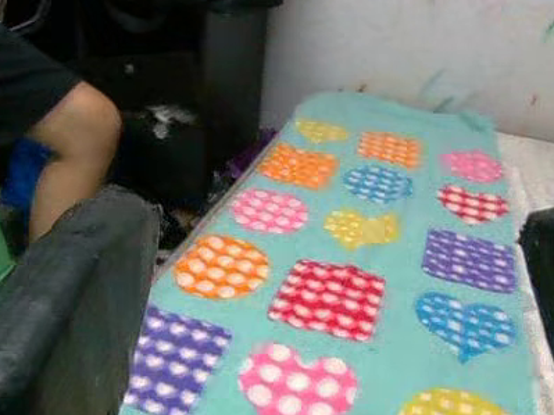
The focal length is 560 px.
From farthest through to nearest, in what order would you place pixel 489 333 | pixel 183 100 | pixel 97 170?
1. pixel 183 100
2. pixel 97 170
3. pixel 489 333

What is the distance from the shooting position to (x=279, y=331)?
66.0 cm

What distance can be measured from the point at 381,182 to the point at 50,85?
57.1cm

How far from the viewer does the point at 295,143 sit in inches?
43.11

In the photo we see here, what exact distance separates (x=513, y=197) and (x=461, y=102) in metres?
0.396

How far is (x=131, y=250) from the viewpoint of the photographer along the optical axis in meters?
0.085

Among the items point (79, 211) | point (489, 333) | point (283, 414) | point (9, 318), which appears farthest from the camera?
point (489, 333)

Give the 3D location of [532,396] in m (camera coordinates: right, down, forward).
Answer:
(0.274, 0.202, 0.605)

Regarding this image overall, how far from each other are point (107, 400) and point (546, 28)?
1.347 metres

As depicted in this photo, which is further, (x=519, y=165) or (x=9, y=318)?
(x=519, y=165)

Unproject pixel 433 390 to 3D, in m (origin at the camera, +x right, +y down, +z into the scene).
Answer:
(0.165, 0.192, 0.598)

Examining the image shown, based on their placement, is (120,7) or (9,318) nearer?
(9,318)

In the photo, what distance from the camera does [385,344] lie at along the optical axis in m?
0.653

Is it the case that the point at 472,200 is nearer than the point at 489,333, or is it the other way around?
the point at 489,333

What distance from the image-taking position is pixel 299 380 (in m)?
0.596

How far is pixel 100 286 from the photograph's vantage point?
0.240ft

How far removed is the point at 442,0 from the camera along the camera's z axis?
1244 millimetres

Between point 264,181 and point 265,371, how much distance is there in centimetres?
41.6

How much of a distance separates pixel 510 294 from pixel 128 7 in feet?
2.718

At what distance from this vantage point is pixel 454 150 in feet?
3.772

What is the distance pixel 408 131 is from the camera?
1208mm

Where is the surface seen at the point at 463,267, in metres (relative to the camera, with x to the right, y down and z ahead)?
(0.265, 0.085, 0.803)

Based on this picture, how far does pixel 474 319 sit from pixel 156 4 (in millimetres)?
764
